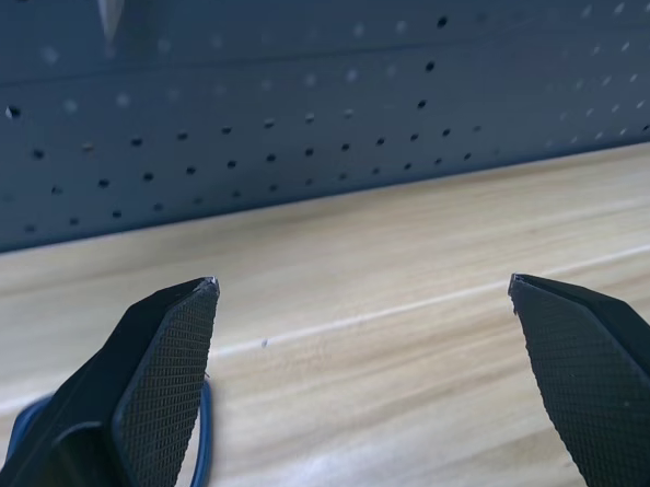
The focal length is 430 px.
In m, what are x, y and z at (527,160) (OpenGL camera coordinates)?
(0.158, 0.065, -0.336)

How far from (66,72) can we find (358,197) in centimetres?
18.2

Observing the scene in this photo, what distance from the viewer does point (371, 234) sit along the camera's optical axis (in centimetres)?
28.0

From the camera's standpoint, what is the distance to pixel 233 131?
23.8cm

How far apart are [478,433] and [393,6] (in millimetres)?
208

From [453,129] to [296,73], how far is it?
11.8 centimetres

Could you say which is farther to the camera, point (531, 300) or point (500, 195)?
point (500, 195)

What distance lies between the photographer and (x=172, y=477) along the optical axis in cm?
7.3

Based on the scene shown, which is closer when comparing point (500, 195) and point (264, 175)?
point (264, 175)

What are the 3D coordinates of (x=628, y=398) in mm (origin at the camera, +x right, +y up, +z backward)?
(45, -23, -63)

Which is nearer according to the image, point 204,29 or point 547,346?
point 547,346

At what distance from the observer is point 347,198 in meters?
0.300

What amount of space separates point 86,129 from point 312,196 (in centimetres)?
13.7

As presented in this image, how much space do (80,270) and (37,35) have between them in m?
0.132

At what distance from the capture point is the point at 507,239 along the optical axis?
0.284 m

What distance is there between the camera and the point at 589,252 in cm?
27.9

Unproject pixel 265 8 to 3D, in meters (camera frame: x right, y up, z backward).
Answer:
(-0.026, 0.104, -0.192)

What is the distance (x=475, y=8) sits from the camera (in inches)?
8.83

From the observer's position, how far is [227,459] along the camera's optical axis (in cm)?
18.8

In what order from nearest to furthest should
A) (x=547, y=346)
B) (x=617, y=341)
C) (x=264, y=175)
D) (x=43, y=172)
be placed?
(x=617, y=341) → (x=547, y=346) → (x=43, y=172) → (x=264, y=175)

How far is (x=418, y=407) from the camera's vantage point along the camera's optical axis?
0.206 metres

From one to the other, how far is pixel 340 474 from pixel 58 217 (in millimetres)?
209

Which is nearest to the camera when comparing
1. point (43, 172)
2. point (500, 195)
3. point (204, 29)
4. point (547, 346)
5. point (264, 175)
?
point (547, 346)
